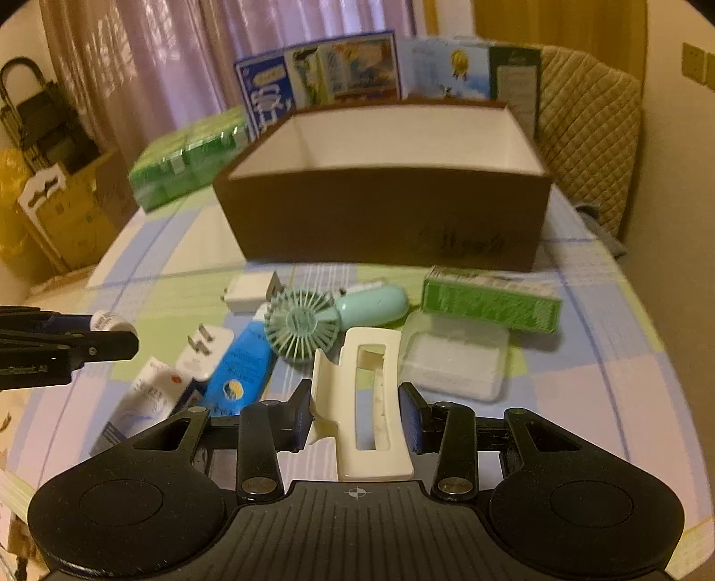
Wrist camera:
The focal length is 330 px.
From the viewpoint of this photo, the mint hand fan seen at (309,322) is 269 mm away.
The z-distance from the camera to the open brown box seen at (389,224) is 318 mm.
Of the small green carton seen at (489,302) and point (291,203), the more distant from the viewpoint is point (291,203).
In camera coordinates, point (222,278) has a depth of 395 mm.
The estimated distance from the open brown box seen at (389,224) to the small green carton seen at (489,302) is 127 mm.
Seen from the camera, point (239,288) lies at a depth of 339 mm.
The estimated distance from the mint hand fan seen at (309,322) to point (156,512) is 227 mm.
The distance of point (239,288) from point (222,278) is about 74 mm.
